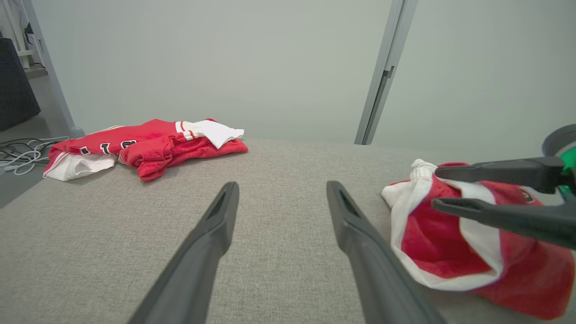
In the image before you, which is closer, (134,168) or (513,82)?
(134,168)

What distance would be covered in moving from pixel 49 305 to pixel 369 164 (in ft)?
1.359

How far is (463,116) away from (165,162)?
904 millimetres

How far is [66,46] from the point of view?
59.8cm

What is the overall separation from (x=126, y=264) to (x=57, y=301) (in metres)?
0.053

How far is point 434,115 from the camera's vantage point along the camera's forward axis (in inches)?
29.16

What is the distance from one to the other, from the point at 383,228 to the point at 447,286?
0.089 metres

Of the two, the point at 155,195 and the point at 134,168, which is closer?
the point at 155,195

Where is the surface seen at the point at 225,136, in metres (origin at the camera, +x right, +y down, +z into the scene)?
(-0.105, -0.060, 0.367)

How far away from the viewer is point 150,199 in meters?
0.267

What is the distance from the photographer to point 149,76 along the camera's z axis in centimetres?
65.5

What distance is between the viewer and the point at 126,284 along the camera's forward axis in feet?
0.593

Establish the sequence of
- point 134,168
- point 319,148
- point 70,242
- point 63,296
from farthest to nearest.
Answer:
point 319,148 > point 134,168 > point 70,242 > point 63,296

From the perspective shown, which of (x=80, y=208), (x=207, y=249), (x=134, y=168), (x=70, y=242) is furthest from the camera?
(x=134, y=168)

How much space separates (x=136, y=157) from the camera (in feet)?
0.933

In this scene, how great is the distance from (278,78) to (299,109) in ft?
0.385

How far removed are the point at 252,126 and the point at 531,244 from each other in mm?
700

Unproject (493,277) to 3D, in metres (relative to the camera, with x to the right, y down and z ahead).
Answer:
(0.147, 0.075, 0.151)

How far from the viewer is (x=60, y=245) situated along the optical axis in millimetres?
205

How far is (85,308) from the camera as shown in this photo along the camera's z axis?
0.533 feet

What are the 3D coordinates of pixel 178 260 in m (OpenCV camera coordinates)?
(-0.032, 0.026, 0.064)

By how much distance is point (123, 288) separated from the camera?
0.583 ft

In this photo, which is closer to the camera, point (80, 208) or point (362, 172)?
point (80, 208)
